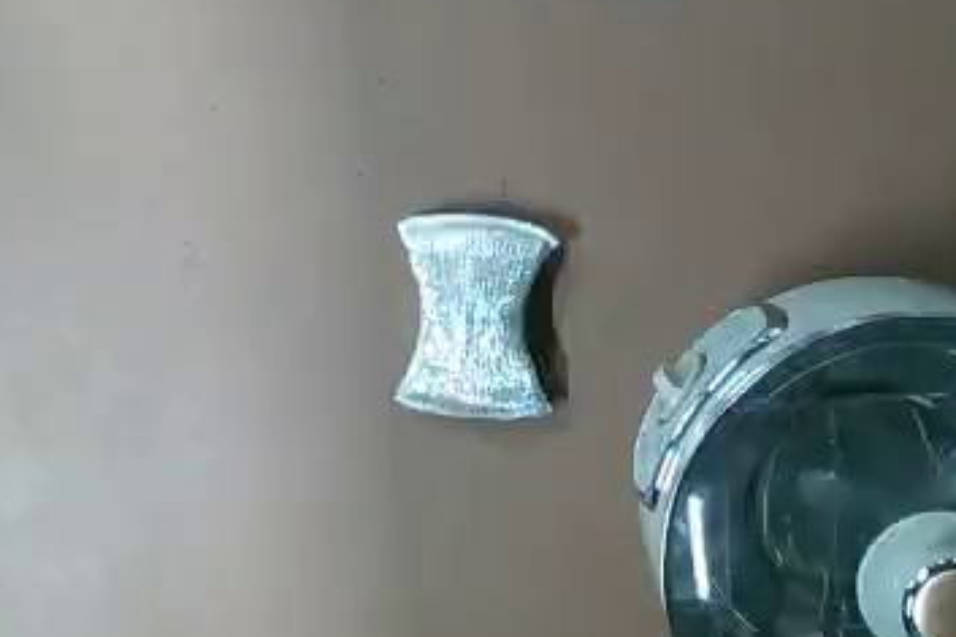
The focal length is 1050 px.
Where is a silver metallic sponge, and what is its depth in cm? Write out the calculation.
Pixel: (475, 261)
Endpoints: (470, 415), (480, 215)
Size in pixels = √((480 − 470)² + (415 − 215)²) = 200 px
True size ≈ 11.7 cm
Depth = focal length × true size / size in pixels = 1050 × 11.7 / 200 = 61.4 cm
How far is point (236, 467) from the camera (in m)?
0.651
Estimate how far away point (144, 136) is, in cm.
62.6
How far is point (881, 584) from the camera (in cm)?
45.4
